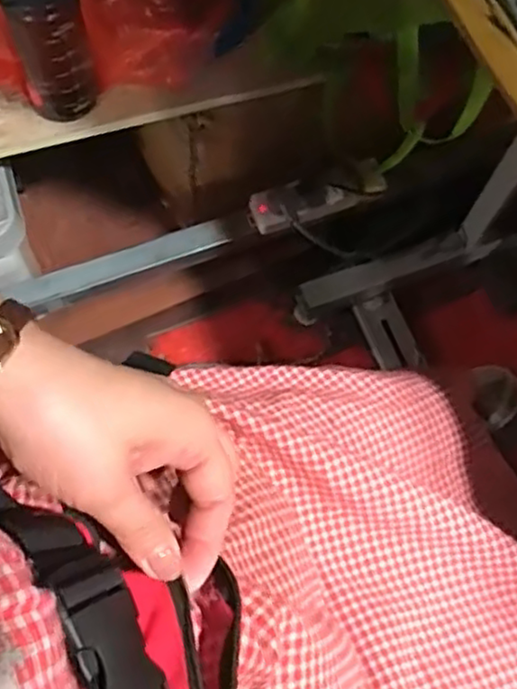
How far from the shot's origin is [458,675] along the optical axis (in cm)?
44.3

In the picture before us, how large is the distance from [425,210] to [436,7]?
35.3cm

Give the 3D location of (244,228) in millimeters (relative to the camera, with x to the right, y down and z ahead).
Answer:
(-20, -159, 907)

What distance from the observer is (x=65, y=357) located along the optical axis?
244 millimetres

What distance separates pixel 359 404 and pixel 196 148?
50.5 cm

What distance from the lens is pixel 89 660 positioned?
0.798 ft

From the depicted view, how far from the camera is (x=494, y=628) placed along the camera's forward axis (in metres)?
0.465

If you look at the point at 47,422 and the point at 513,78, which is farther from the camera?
the point at 513,78

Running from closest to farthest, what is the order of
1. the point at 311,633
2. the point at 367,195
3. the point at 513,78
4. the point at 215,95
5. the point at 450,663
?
the point at 311,633
the point at 513,78
the point at 450,663
the point at 215,95
the point at 367,195

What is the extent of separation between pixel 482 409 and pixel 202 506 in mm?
722

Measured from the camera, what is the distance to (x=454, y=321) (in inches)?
46.27

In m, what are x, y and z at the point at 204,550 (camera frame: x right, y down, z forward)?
(-0.023, 0.084, 0.281)

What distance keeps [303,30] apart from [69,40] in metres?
0.315

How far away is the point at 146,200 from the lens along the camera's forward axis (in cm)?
114.9

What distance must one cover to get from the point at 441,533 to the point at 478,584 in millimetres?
41

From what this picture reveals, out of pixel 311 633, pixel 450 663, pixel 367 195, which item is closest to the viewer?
pixel 311 633

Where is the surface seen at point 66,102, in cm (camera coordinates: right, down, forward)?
(-21.3, -26.9, 72.2)

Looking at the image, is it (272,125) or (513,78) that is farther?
(272,125)

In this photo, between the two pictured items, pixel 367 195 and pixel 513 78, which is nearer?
pixel 513 78

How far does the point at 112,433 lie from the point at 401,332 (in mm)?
913

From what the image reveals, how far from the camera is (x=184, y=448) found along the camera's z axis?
26.6cm

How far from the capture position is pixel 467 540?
18.94 inches

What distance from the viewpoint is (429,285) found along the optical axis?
1.151 metres
